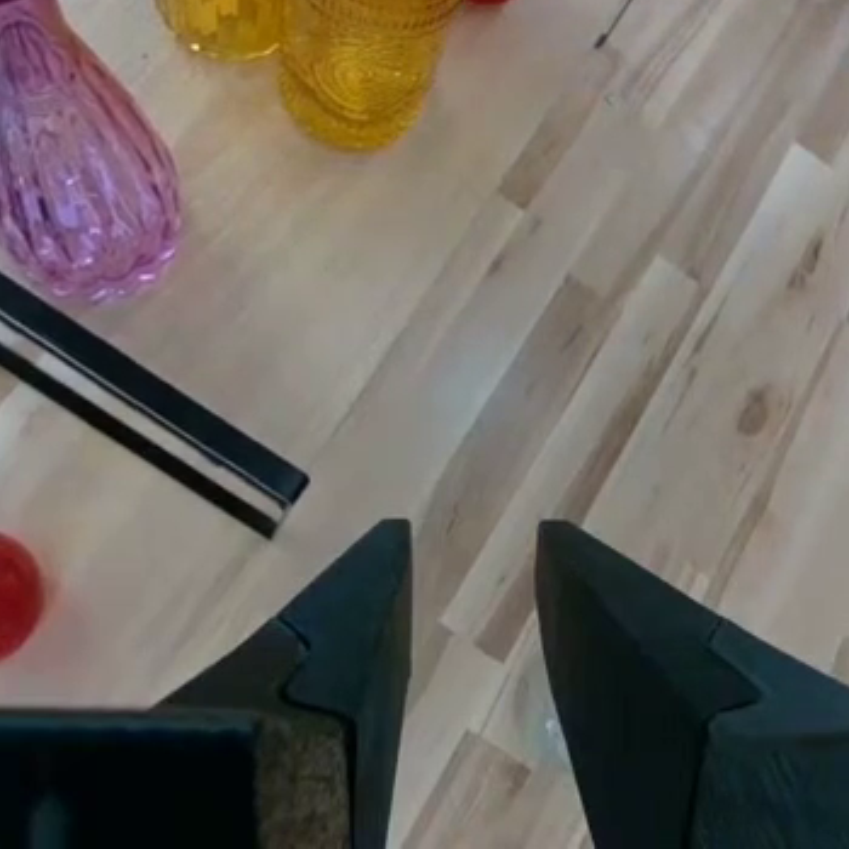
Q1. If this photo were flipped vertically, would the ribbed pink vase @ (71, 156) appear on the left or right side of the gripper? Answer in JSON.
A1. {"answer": "left"}

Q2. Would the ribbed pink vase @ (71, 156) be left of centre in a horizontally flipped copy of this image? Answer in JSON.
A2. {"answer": "no"}

